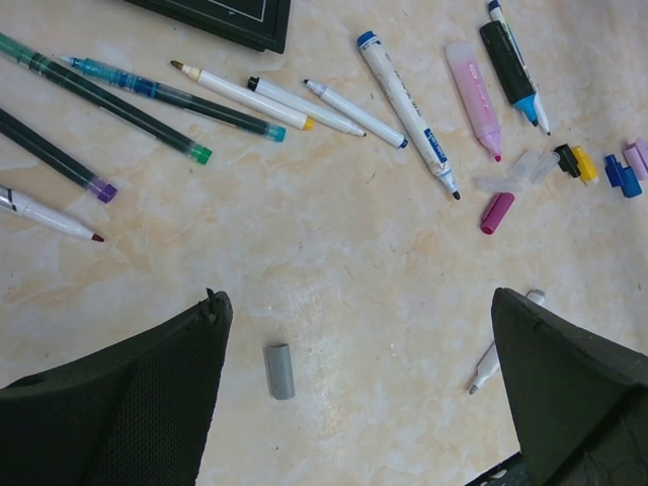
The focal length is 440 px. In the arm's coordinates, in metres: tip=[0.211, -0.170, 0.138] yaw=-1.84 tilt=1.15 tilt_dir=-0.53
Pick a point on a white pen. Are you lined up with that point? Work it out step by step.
White pen: pixel (269, 106)
Going straight down, the gripper lands at: (257, 315)
Error right in the picture ≈ -0.003 m
Error up in the picture ≈ 0.128 m
Picture right, in the arm's axes = (cos(yaw), sin(yaw)) = (cos(-1.84), sin(-1.84)) = (-0.266, -0.964)
Picture up, in the arm's axes = (-sin(yaw), cos(yaw)) = (0.964, -0.266)
Move = error right × picture right + error up × picture up = -0.003 × (-0.266, -0.964) + 0.128 × (0.964, -0.266) = (0.124, -0.031) m
Target = tip + move = (0.211, -0.170) + (0.124, -0.031) = (0.335, -0.201) m
Distance to move = √(0.124² + (-0.031)²) = 0.128 m
Lined up (within 0.02 m)? 0.128 ≥ 0.02, so no
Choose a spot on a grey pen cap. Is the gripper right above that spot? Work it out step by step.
Grey pen cap: pixel (277, 356)
Going straight down, the gripper lands at: (257, 315)
Error right in the picture ≈ 0.011 m
Error up in the picture ≈ -0.023 m
Picture right, in the arm's axes = (cos(yaw), sin(yaw)) = (cos(-1.84), sin(-1.84)) = (-0.266, -0.964)
Picture up, in the arm's axes = (-sin(yaw), cos(yaw)) = (0.964, -0.266)
Move = error right × picture right + error up × picture up = 0.011 × (-0.266, -0.964) + (-0.023) × (0.964, -0.266) = (-0.025, -0.004) m
Target = tip + move = (0.211, -0.170) + (-0.025, -0.004) = (0.186, -0.174) m
Distance to move = √((-0.025)² + (-0.004)²) = 0.025 m
Lined up (within 0.02 m)? 0.025 ≥ 0.02, so no
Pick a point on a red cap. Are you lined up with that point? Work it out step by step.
Red cap: pixel (501, 201)
Going straight down, the gripper lands at: (257, 315)
Error right in the picture ≈ 0.195 m
Error up in the picture ≈ 0.097 m
Picture right, in the arm's axes = (cos(yaw), sin(yaw)) = (cos(-1.84), sin(-1.84)) = (-0.266, -0.964)
Picture up, in the arm's axes = (-sin(yaw), cos(yaw)) = (0.964, -0.266)
Move = error right × picture right + error up × picture up = 0.195 × (-0.266, -0.964) + 0.097 × (0.964, -0.266) = (0.042, -0.214) m
Target = tip + move = (0.211, -0.170) + (0.042, -0.214) = (0.253, -0.384) m
Distance to move = √(0.042² + (-0.214)²) = 0.218 m
Lined up (within 0.02 m)? 0.218 ≥ 0.02, so no
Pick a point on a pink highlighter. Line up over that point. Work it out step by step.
Pink highlighter: pixel (460, 53)
Going straight down, the gripper lands at: (257, 315)
Error right in the picture ≈ 0.152 m
Error up in the picture ≈ 0.217 m
Picture right, in the arm's axes = (cos(yaw), sin(yaw)) = (cos(-1.84), sin(-1.84)) = (-0.266, -0.964)
Picture up, in the arm's axes = (-sin(yaw), cos(yaw)) = (0.964, -0.266)
Move = error right × picture right + error up × picture up = 0.152 × (-0.266, -0.964) + 0.217 × (0.964, -0.266) = (0.169, -0.204) m
Target = tip + move = (0.211, -0.170) + (0.169, -0.204) = (0.380, -0.374) m
Distance to move = √(0.169² + (-0.204)²) = 0.265 m
Lined up to begin with (within 0.02 m)? 0.265 ≥ 0.02, so no
